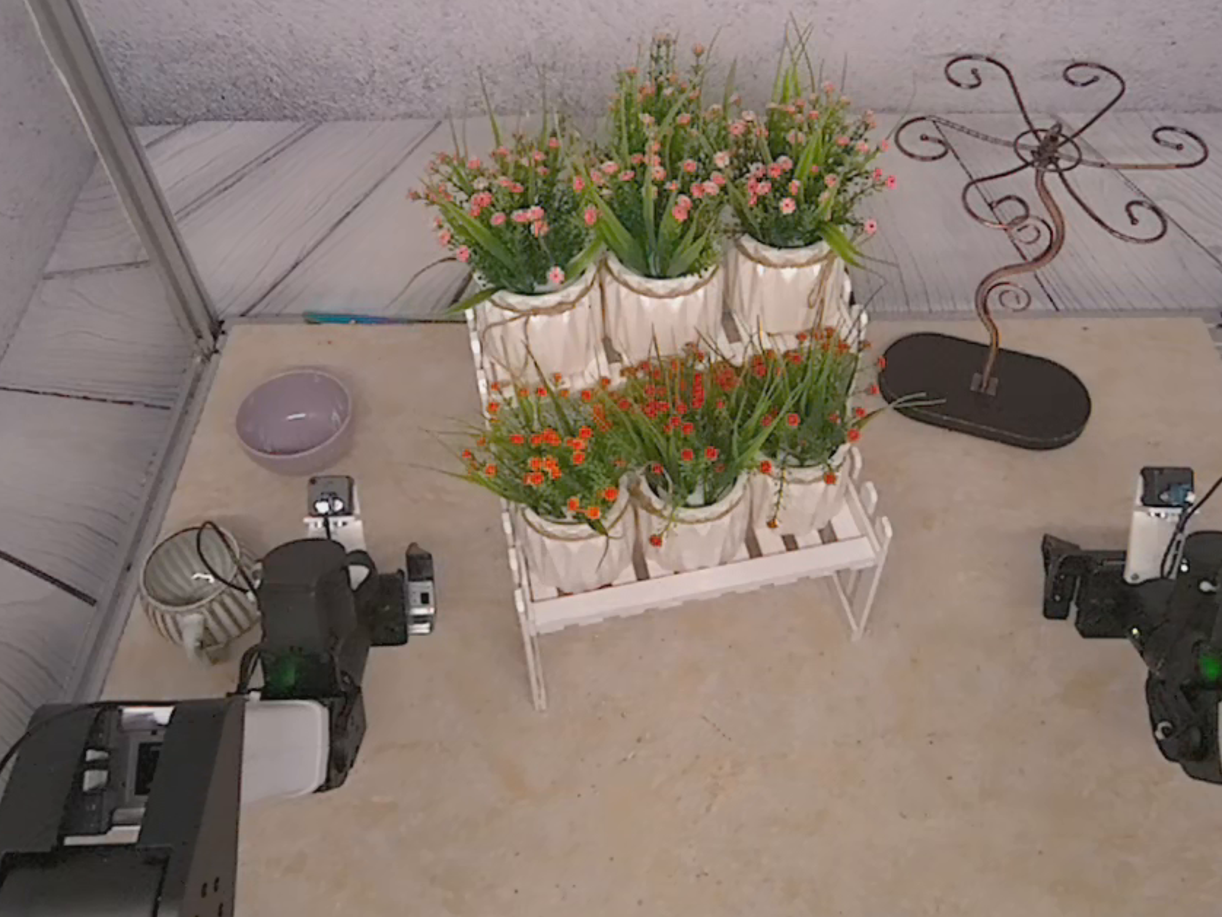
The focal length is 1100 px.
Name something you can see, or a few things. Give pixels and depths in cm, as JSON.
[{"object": "orange flower potted plant", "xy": [557, 452], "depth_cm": 75.8}, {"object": "red flower plant near stand", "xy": [686, 427], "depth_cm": 76.6}, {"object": "red flower potted plant", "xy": [802, 471], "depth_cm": 83.2}, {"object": "white wooden slatted rack", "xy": [843, 559], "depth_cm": 88.0}, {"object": "bronze wire scroll stand", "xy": [957, 387], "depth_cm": 114.1}, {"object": "purple ceramic bowl", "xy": [293, 423], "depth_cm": 111.6}]
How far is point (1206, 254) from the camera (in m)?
1.217
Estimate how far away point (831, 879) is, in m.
0.849
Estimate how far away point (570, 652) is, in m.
0.972
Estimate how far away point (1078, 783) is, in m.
0.894
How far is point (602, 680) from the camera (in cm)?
95.9
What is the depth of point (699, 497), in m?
0.842
